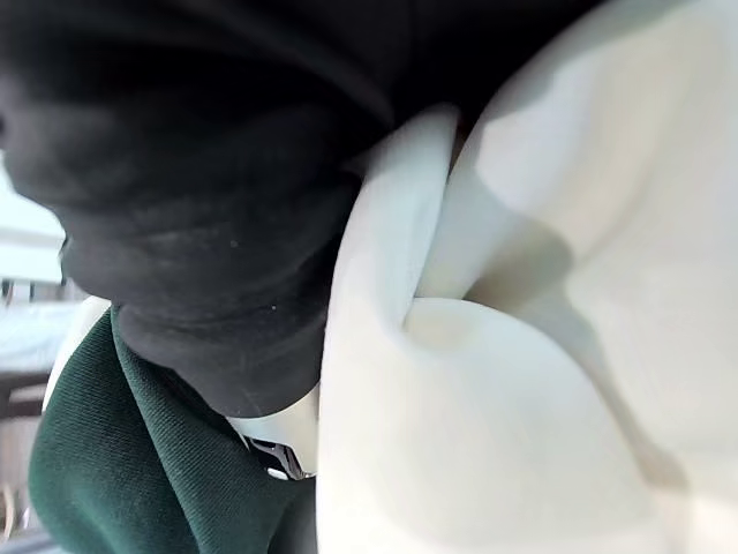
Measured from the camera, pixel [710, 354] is 7 cm away.
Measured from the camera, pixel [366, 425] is 6 cm away.
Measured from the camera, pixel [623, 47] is 6 cm away.
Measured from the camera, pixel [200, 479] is 8 cm away.
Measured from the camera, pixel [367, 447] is 6 cm away.
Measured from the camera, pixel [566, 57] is 6 cm away.
